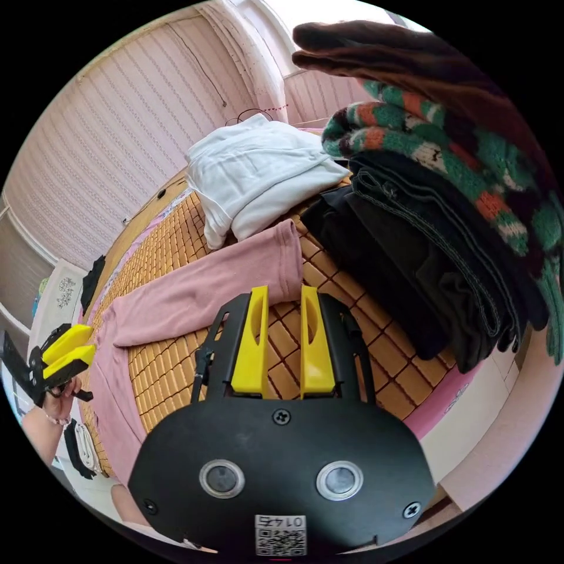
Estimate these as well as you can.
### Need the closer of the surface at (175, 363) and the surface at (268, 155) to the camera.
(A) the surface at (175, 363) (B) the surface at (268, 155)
A

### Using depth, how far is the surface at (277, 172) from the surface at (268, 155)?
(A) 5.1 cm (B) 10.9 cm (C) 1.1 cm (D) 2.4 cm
A

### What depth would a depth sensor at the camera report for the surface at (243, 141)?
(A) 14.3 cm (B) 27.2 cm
B

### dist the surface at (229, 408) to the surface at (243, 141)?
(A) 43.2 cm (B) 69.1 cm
A

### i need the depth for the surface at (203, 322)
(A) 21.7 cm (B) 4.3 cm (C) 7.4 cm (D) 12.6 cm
A

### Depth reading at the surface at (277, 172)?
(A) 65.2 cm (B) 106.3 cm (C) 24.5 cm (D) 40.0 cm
C

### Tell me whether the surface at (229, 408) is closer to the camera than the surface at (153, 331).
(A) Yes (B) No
A

